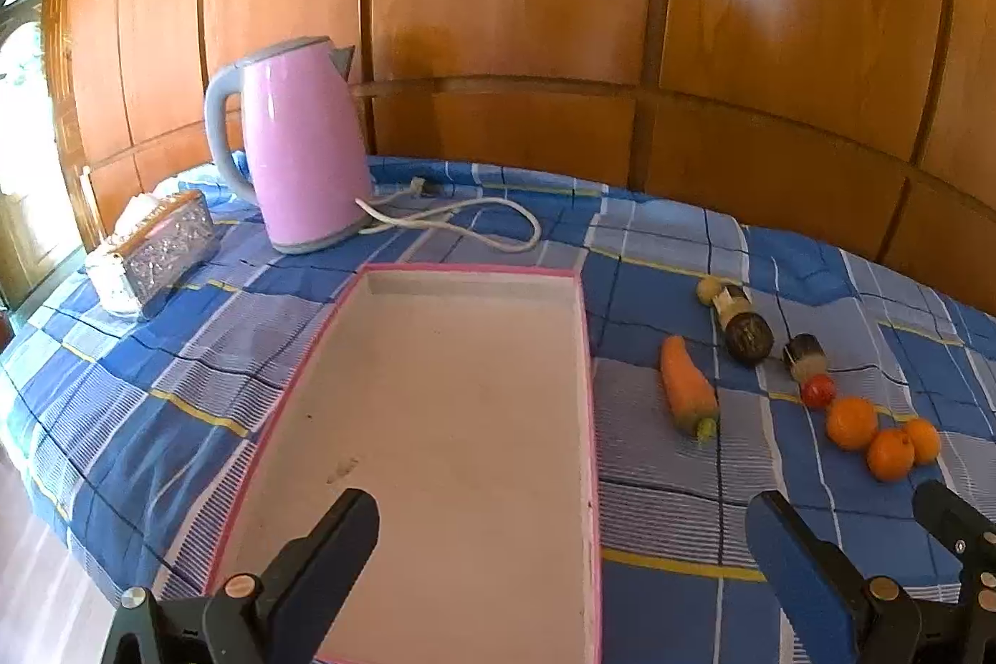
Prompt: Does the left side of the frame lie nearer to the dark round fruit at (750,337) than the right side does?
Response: No

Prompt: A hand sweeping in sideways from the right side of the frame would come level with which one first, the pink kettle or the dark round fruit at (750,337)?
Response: The dark round fruit

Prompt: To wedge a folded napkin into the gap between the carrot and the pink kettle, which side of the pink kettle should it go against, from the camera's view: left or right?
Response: Right

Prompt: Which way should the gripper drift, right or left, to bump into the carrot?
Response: Right

